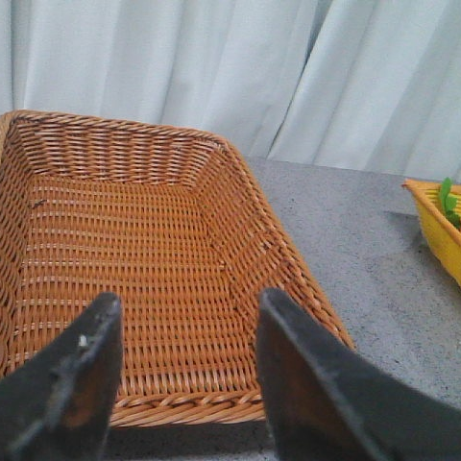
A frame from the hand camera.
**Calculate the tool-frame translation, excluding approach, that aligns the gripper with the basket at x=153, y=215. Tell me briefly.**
The gripper should go 30 millimeters left and 95 millimeters down.

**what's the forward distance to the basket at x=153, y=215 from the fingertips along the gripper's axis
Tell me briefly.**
338 millimeters in the pointing direction.

